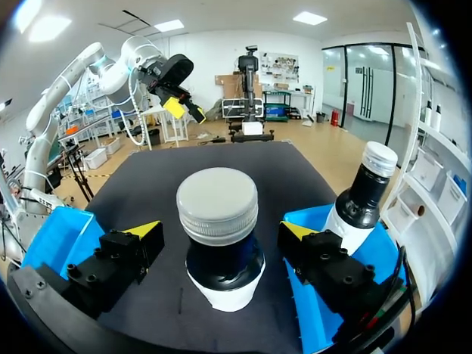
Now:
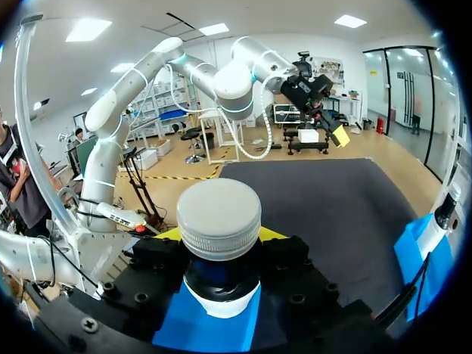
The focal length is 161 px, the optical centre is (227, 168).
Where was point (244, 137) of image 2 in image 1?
[190, 132]
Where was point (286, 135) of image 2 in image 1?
[231, 128]
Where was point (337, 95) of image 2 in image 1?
[290, 89]
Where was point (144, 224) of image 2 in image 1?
[61, 205]
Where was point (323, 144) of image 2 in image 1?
[267, 136]
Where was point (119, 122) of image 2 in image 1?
[48, 122]
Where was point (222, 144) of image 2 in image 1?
[168, 139]
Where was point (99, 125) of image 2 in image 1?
[33, 126]
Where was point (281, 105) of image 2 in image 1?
[229, 100]
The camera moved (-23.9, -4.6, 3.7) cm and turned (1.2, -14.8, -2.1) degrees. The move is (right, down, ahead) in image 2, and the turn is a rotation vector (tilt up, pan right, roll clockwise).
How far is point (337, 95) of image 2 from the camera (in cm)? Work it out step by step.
Same point in image 1: (290, 89)
Lens distortion: too large to triangulate
Depth ~ 325.0 cm
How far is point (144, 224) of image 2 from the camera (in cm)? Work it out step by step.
Same point in image 1: (61, 205)
Lens distortion: too large to triangulate
Depth ~ 42.8 cm
